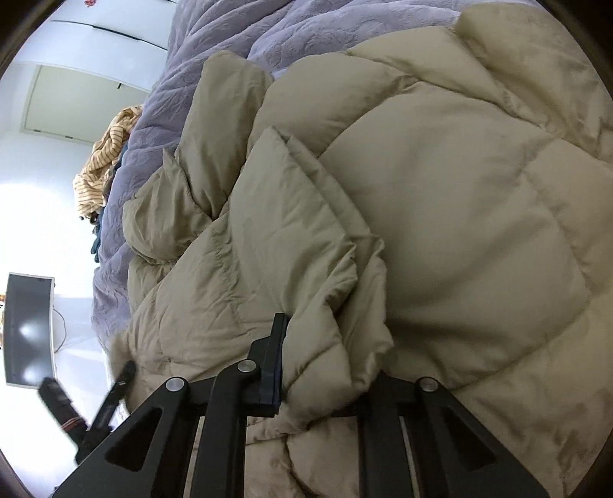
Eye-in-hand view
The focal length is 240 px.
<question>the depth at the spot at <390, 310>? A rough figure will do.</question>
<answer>about 3 inches</answer>
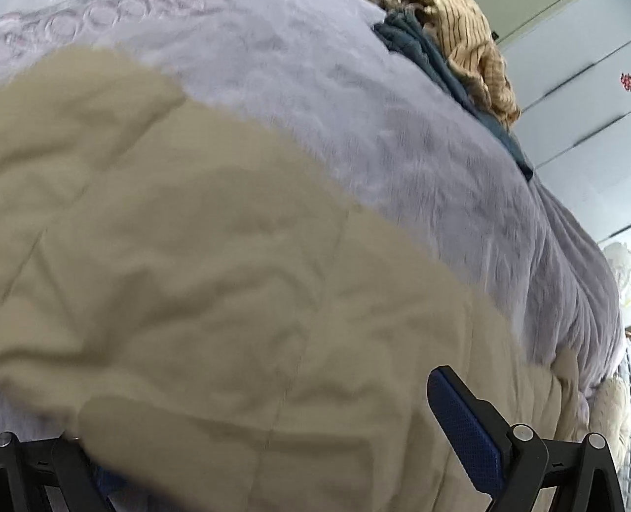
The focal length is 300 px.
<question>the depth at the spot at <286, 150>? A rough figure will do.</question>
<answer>about 6 inches</answer>
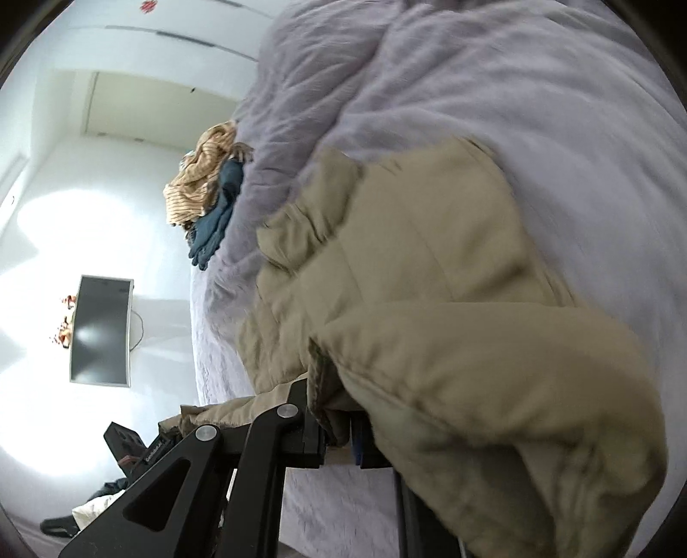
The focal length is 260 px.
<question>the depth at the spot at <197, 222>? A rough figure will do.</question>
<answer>about 41 inches</answer>
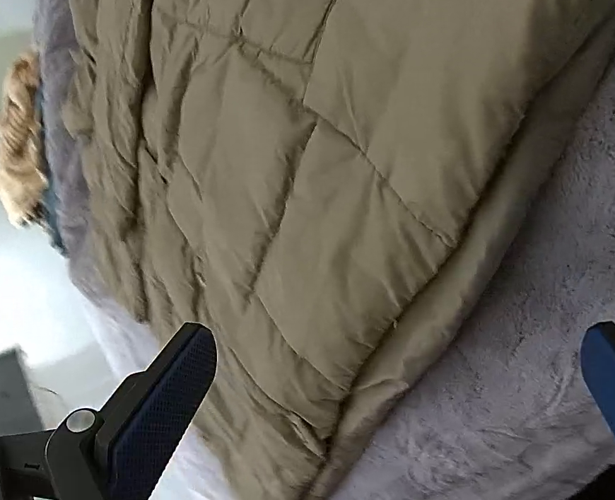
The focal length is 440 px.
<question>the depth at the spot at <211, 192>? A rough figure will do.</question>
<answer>about 9 inches</answer>
